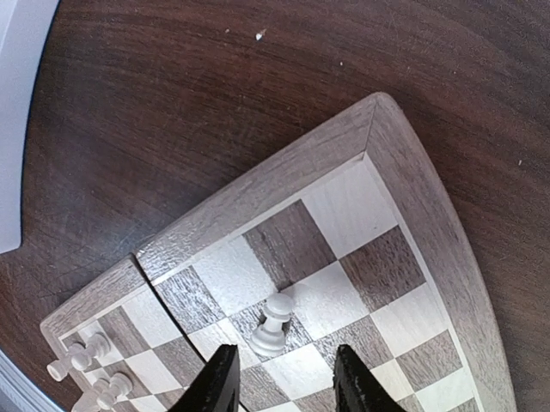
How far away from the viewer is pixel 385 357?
12.3cm

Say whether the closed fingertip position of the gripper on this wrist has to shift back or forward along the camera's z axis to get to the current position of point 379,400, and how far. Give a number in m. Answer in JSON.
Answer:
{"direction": "back", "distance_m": 0.035}

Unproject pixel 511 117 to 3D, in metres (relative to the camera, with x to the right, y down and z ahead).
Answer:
(0.129, -0.048, 0.121)

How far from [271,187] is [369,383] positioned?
8.3 cm

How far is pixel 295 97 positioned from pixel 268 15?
0.051 meters

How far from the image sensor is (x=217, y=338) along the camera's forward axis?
134 millimetres

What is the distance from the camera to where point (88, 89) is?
0.518 feet

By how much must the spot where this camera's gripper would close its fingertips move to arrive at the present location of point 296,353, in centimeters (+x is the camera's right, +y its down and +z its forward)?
(0.6, 1.8, 3.7)

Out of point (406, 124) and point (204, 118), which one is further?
point (204, 118)

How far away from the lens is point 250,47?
139 mm

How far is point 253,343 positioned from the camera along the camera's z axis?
128mm

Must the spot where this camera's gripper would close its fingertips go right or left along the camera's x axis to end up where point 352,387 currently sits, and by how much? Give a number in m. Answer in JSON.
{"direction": "right", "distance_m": 0.018}

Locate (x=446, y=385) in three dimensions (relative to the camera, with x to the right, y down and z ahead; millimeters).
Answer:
(91, 100, 120)

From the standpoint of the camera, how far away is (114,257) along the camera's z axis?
169 millimetres

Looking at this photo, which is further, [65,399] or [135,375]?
[65,399]

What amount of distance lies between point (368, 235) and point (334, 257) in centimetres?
1.7

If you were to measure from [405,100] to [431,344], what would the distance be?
122mm

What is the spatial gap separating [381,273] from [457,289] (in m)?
0.040

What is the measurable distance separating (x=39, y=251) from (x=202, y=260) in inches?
6.85

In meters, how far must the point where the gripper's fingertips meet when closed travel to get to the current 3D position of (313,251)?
0.047

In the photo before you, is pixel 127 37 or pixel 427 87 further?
pixel 127 37

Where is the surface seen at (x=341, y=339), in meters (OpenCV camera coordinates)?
(0.029, 0.064, 0.125)

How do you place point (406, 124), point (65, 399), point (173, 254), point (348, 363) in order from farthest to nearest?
1. point (65, 399)
2. point (173, 254)
3. point (406, 124)
4. point (348, 363)

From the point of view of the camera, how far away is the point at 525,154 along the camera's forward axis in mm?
122

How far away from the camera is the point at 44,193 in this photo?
0.574ft

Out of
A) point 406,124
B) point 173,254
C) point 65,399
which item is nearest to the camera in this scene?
point 406,124

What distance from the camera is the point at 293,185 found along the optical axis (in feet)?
0.392
